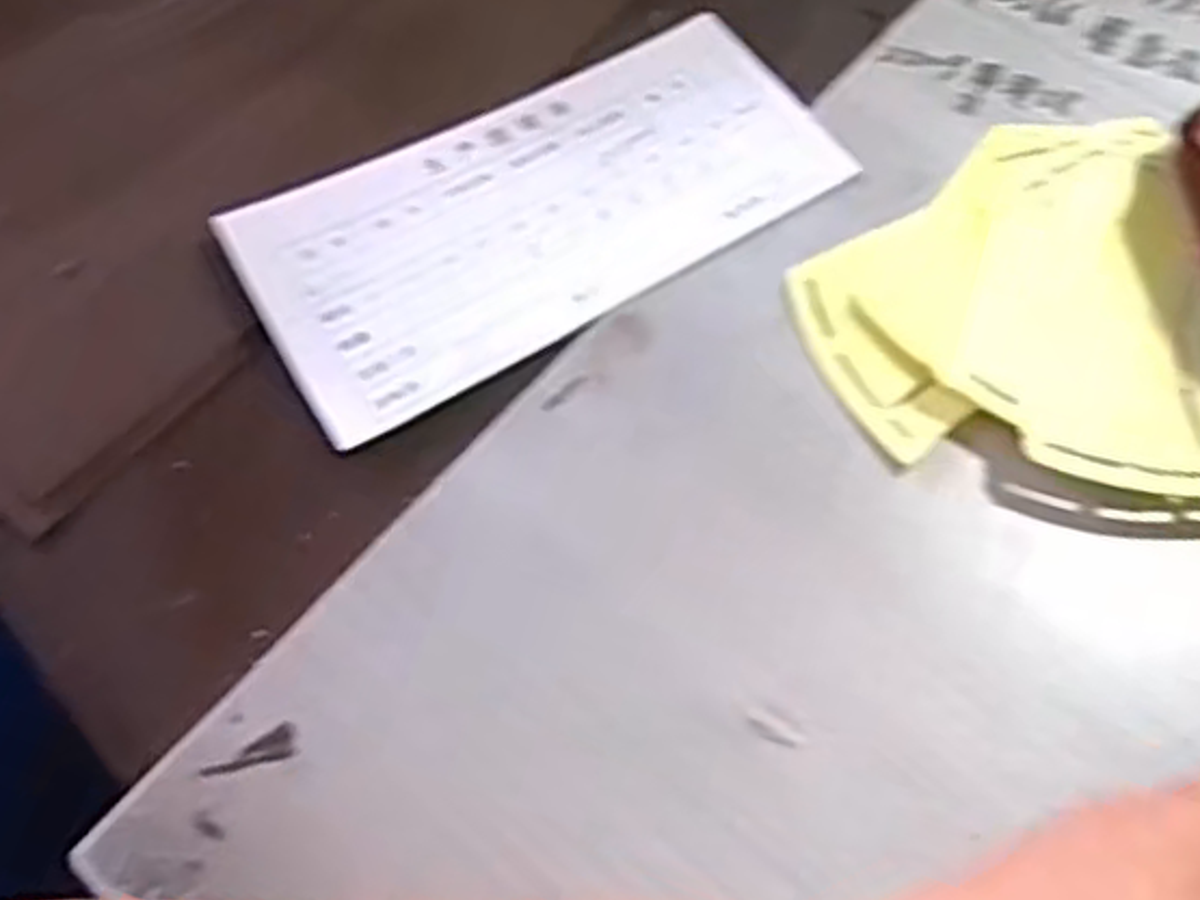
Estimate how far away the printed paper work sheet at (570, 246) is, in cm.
44.3
